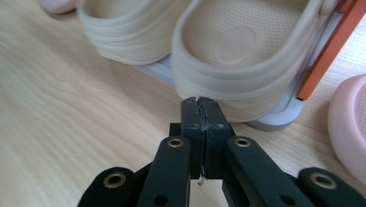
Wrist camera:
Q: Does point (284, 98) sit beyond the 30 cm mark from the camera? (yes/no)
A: no
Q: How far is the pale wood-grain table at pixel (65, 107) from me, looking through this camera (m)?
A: around 0.186 m
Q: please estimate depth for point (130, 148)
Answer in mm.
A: around 155 mm
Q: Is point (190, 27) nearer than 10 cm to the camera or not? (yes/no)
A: no
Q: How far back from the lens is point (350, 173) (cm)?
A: around 11.8 cm
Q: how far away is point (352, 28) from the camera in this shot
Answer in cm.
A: around 11.2 cm
